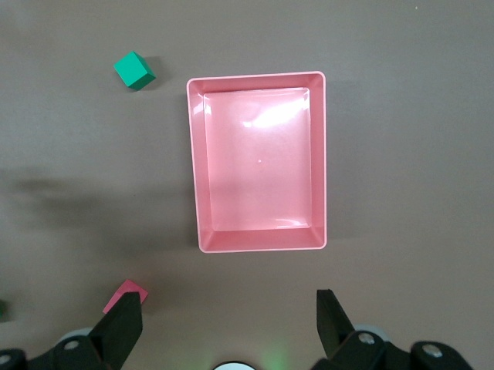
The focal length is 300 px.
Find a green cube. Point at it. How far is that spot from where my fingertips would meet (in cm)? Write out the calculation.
Where the fingertips would meet: pixel (229, 294), depth ≈ 16.4 cm
Green cube: pixel (133, 68), depth ≈ 56.6 cm
Ahead = object depth - fingertip depth = 56.6 - 16.4 = 40.2 cm
Right of the fingertips ≈ -20.9 cm
Down from the fingertips ≈ -28.4 cm
Straight-line distance = sqrt(ahead^2 + right^2 + down^2) = sqrt(40.2^2 + (-20.9)^2 + (-28.4)^2) = 53.5 cm
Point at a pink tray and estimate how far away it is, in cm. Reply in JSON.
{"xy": [258, 126], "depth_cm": 62.3}
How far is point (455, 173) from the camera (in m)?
0.622
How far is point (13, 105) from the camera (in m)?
0.634
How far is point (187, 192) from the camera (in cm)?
65.3
